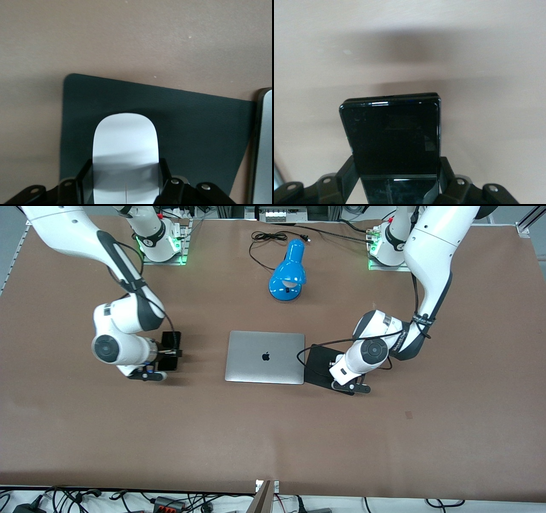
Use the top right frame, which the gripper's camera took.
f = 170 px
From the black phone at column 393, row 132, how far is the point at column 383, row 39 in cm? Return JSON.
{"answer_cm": 9.1}
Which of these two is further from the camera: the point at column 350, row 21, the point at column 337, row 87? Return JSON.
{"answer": "point at column 337, row 87"}
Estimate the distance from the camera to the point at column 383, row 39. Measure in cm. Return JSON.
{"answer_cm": 15.8}
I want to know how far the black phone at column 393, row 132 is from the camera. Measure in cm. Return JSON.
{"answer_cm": 12.2}
